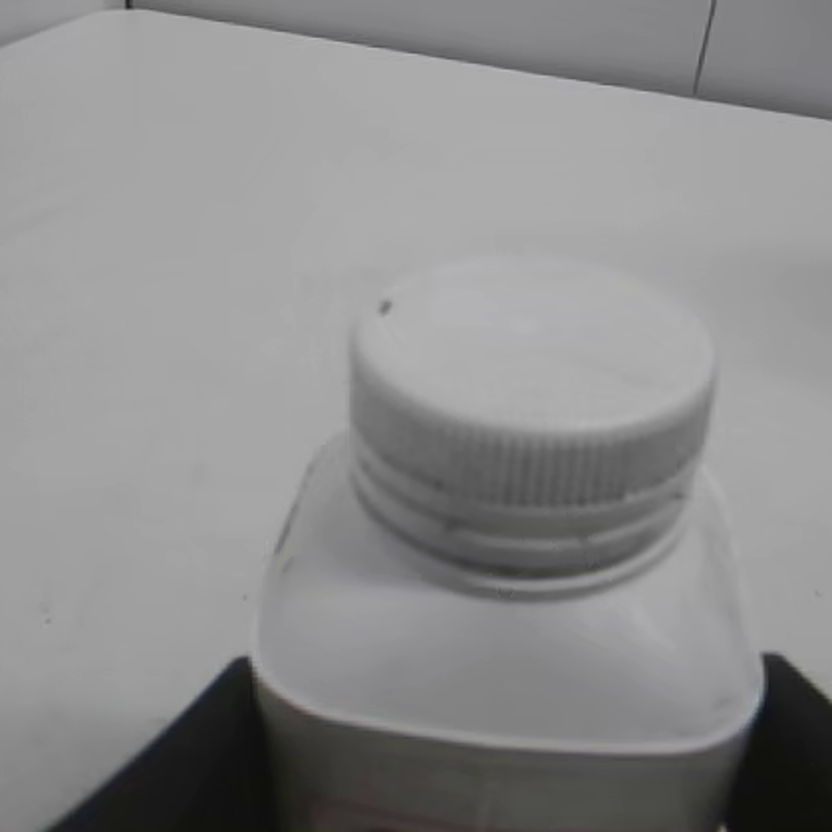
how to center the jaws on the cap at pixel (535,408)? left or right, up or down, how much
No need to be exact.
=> That's 0 cm right and 4 cm up.
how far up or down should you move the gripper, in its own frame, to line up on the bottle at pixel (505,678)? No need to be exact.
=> Around 2 cm up, I think.
